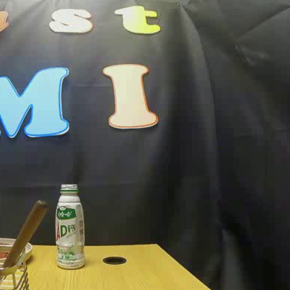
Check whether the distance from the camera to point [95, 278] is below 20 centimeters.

nope

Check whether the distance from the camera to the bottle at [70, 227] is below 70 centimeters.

yep

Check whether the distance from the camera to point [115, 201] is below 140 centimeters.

yep

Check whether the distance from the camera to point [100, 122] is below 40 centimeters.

nope

